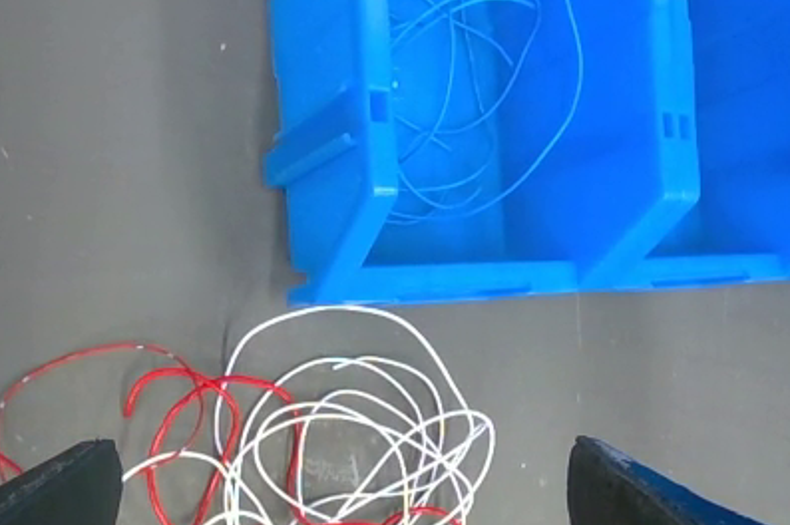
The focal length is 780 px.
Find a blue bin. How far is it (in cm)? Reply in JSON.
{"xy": [466, 152], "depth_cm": 42.0}
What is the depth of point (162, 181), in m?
0.35
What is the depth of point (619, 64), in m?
0.35
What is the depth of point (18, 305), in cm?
32.8
